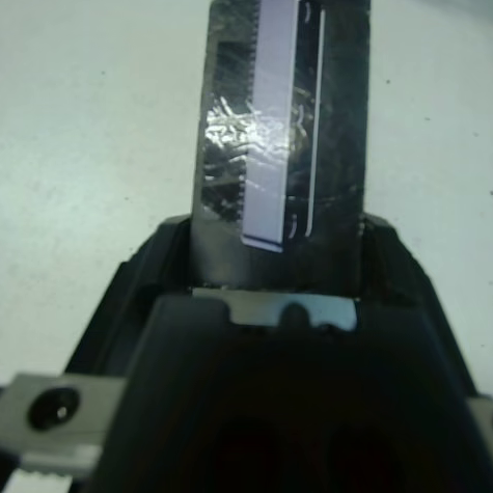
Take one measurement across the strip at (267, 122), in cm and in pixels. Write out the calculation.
Real size ≈ 1.3 cm
Edge pixels: (250, 121), (290, 124)
Size in pixels = sqrt((290 - 250)^2 + (124 - 121)^2) = 40 px
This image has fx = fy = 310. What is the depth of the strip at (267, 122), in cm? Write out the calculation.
Distance = focal length * real size / size in pixels = 310 * 1.3 / 40 = 10.1 cm
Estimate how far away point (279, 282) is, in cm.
9.5
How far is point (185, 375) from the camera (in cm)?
4.5
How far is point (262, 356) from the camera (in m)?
0.049
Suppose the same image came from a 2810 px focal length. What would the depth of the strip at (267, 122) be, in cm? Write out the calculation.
Distance = focal length * real size / size in pixels = 2810 * 1.3 / 40 = 91.3 cm
